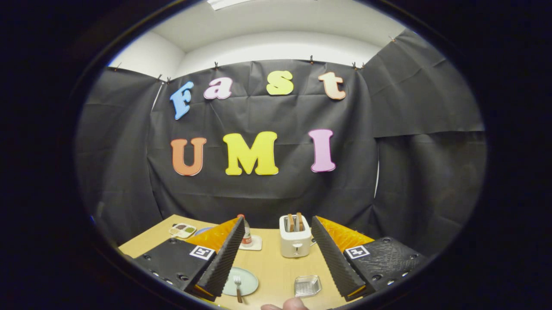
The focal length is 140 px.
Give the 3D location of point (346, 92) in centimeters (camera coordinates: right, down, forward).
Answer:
(48.7, -55.7, 82.8)

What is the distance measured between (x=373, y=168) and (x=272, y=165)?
2.226 ft

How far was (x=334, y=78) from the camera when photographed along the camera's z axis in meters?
0.84

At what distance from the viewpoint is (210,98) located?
2.799ft

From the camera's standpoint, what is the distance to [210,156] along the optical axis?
0.84m

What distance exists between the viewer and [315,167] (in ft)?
2.76

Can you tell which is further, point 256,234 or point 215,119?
point 215,119

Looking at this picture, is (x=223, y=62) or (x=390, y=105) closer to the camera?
(x=390, y=105)

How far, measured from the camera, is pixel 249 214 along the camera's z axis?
2.742 ft

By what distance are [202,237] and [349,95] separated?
1103mm

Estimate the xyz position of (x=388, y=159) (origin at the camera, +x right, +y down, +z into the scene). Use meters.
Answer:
(0.678, 0.007, 0.669)

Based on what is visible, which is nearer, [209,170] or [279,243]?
[279,243]

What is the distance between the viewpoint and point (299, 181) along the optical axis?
33.12 inches

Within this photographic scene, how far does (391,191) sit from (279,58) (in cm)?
141.3

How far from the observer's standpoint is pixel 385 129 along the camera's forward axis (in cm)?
68.0

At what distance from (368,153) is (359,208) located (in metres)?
0.44

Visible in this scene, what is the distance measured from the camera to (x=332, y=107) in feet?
2.78

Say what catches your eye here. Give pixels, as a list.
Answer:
- low square wire cutlery holder [307,286]
- pale green round plate [246,282]
